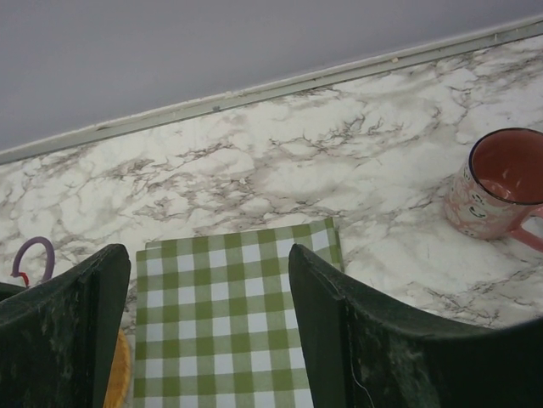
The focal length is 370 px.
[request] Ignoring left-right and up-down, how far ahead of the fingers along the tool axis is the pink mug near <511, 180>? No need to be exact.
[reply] 21 cm
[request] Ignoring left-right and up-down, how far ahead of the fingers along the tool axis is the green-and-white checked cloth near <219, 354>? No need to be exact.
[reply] 8 cm
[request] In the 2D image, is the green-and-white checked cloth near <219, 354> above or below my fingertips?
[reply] Below
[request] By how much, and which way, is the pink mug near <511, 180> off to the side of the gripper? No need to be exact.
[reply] Right by 34 cm
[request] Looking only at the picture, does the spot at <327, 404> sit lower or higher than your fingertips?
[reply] Lower
